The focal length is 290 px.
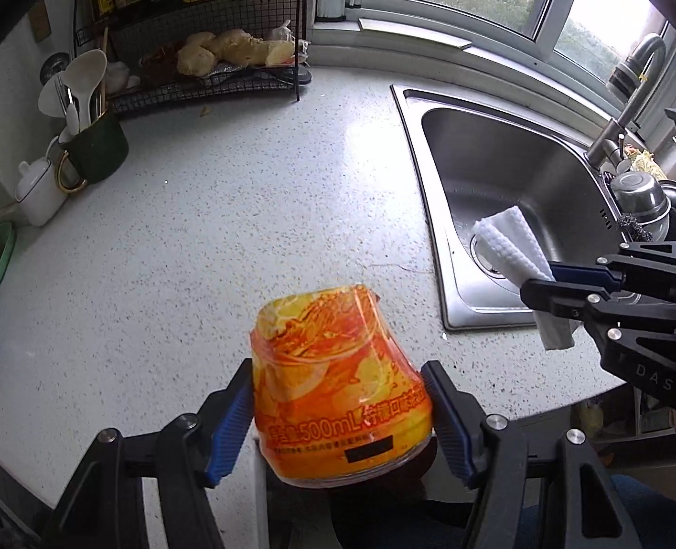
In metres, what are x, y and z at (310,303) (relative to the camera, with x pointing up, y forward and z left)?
(-0.010, 0.097, 0.009)

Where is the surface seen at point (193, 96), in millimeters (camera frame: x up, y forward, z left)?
(265, 332, 211)

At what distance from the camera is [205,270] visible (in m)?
0.220

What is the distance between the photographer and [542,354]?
212 mm

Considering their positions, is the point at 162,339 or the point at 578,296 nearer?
the point at 578,296

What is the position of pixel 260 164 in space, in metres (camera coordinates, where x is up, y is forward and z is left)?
(0.113, 0.277, 0.079)

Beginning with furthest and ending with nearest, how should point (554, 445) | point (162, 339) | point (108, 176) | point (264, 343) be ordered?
point (108, 176), point (162, 339), point (264, 343), point (554, 445)

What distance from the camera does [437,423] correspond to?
0.278 ft

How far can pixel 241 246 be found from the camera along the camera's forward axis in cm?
23.3

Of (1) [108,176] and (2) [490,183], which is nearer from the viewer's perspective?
(1) [108,176]

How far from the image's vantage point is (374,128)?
1.050 feet

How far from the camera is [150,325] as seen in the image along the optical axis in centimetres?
19.5

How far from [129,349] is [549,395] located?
0.362 metres

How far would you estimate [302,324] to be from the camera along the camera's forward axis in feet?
0.306

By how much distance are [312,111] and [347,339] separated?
0.330 m

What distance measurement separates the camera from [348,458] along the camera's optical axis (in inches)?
2.90

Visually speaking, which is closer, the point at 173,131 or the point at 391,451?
the point at 391,451

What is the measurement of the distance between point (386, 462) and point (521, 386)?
19.0 cm

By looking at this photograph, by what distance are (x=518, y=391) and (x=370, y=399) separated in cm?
19.2

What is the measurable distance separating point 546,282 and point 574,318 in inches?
0.93

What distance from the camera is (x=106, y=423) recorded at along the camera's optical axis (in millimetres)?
154

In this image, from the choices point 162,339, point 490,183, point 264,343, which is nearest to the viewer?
point 264,343

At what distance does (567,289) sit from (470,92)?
1.575 ft
